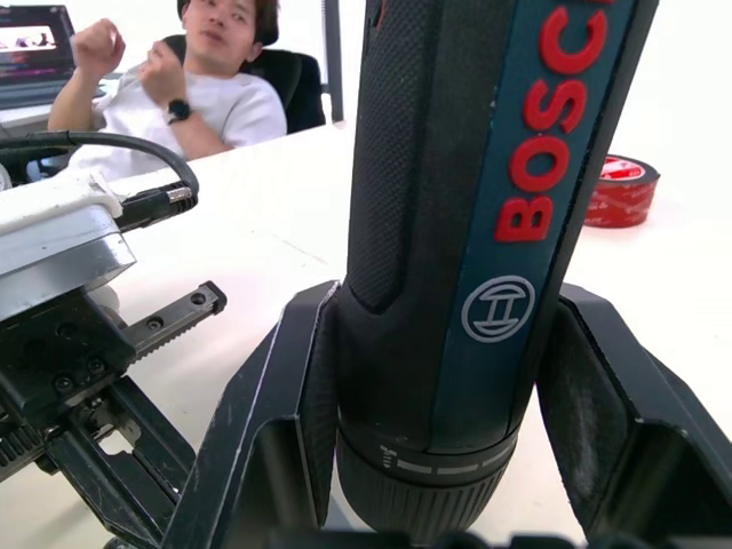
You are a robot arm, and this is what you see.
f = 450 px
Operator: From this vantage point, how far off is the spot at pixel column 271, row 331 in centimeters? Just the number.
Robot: 7.3
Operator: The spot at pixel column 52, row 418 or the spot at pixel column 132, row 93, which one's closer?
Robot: spot at pixel column 52, row 418
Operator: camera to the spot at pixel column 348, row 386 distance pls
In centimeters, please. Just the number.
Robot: 8.2
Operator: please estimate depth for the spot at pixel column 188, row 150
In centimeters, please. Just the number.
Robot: 88.0
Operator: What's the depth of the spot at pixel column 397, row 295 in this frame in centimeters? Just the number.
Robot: 6.7
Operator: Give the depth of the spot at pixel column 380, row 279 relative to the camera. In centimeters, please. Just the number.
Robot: 6.8
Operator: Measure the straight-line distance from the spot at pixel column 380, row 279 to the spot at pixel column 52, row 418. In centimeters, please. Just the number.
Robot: 11.2
